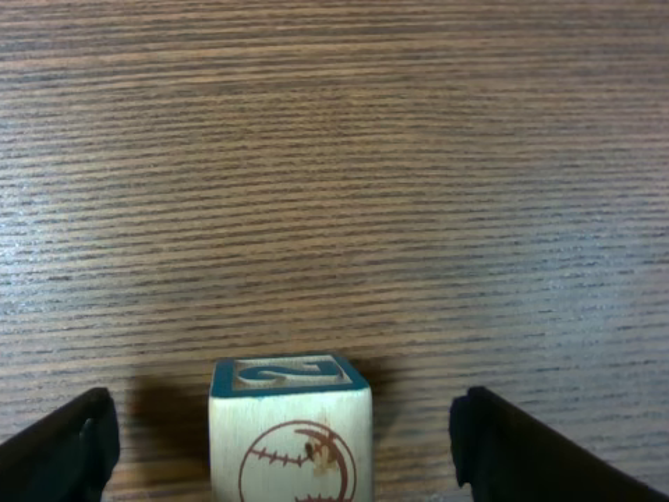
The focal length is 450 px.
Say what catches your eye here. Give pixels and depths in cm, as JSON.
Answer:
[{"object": "desk", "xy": [291, 168], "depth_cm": 10.9}, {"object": "cube", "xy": [291, 439], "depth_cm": 7.8}]

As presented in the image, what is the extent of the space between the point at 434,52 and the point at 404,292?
0.199 feet

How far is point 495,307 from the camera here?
0.388 ft

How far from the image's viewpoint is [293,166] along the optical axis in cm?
10.9

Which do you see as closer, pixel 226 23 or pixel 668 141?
pixel 226 23

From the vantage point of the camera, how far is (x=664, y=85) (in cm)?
12.8

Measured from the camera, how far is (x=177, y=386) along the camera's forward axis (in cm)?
10.3

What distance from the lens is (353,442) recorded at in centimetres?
8.1

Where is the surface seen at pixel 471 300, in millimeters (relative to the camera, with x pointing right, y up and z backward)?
(34, -12, -117)

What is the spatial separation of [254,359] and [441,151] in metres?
0.069

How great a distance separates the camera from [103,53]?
10.1cm

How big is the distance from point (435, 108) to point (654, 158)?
2.41 inches

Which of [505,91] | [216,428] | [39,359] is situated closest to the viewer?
[216,428]

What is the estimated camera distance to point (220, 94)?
10.6 centimetres

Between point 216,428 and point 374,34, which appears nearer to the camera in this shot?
point 216,428

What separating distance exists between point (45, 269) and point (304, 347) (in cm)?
6.3

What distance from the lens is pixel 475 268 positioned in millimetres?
117

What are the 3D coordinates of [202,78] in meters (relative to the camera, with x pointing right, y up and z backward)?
(-0.031, 0.041, -0.105)
